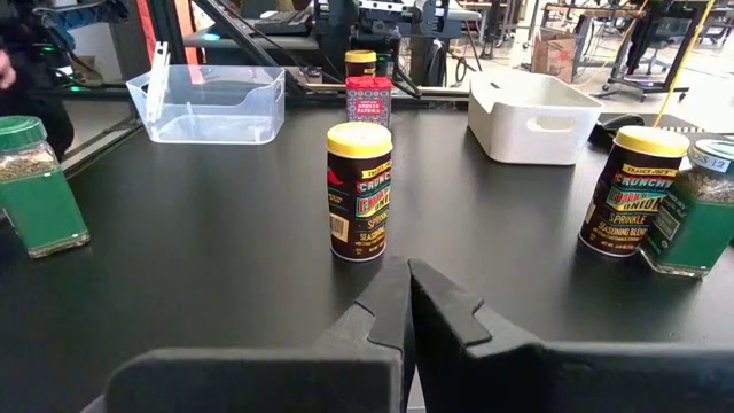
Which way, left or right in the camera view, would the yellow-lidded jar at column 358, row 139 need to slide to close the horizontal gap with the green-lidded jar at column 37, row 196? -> left
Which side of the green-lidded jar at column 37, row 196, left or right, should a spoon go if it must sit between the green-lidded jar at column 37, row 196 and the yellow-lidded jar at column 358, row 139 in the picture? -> right
